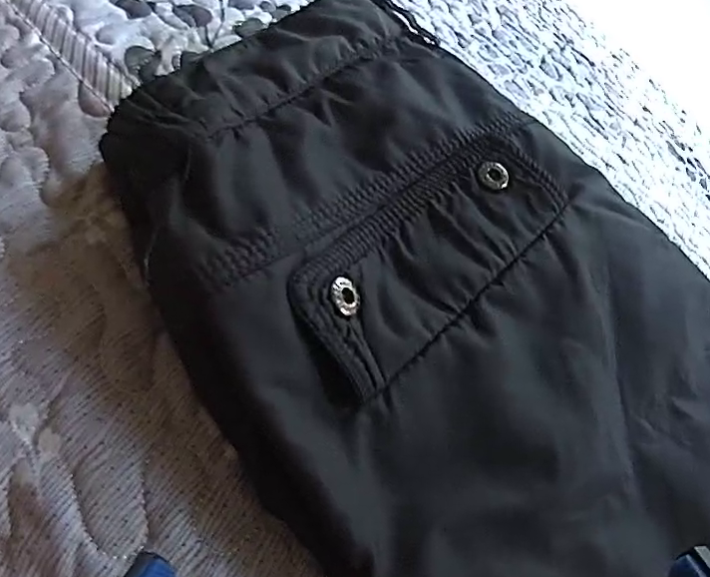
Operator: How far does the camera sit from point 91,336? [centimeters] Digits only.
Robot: 17.4
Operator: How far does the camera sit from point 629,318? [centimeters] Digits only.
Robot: 21.2
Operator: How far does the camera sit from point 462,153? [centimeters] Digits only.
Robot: 21.9
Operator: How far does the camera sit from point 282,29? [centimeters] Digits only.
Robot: 22.3
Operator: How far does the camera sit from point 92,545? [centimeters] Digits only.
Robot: 14.2
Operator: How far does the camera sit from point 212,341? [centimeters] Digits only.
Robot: 15.5
